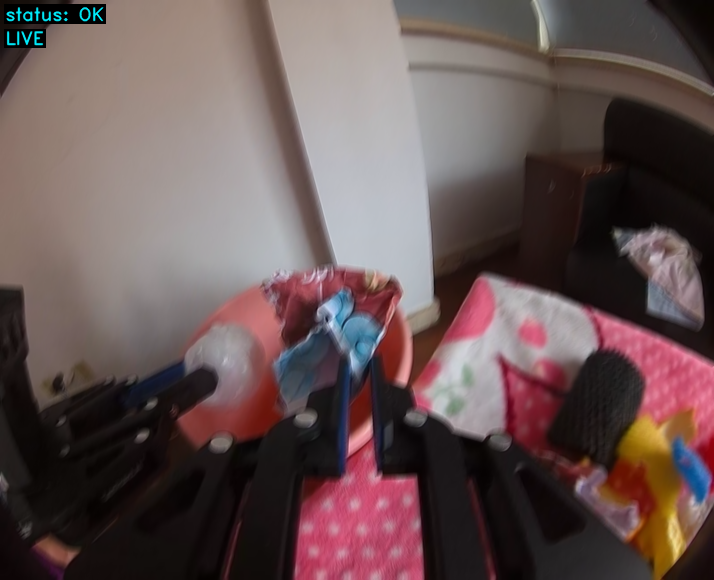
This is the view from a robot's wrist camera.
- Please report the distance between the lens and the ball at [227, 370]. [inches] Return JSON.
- {"estimate_in": 6.1}
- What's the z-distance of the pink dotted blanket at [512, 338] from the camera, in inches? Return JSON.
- {"estimate_in": 8.5}
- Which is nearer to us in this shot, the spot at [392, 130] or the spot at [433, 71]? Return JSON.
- {"estimate": "spot at [392, 130]"}
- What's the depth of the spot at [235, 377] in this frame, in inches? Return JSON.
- {"estimate_in": 6.2}
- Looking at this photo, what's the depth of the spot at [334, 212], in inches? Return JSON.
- {"estimate_in": 23.9}
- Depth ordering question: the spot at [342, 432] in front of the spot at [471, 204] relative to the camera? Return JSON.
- {"estimate": true}
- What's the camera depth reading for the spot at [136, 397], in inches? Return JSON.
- {"estimate_in": 4.5}
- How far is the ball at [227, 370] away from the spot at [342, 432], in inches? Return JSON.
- {"estimate_in": 4.4}
